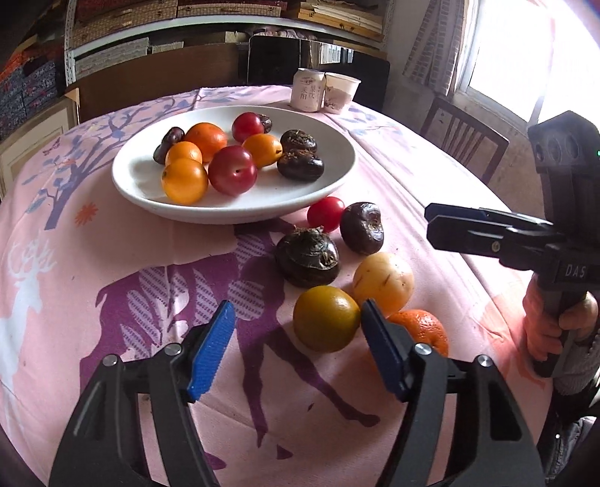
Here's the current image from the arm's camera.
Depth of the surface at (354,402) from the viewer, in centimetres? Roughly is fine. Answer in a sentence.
The camera is separated from the surface at (354,402) by 10 cm.

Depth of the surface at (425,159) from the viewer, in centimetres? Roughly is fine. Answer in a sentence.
The camera is separated from the surface at (425,159) by 33 cm.

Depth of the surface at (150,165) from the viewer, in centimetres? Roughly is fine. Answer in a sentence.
The camera is separated from the surface at (150,165) by 20 cm.

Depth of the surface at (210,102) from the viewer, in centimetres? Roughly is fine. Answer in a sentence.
The camera is separated from the surface at (210,102) by 39 cm.

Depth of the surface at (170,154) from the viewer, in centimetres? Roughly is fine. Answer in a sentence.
The camera is separated from the surface at (170,154) by 17 cm.

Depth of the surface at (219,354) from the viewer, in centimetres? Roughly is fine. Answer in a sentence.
The camera is separated from the surface at (219,354) by 9 cm.

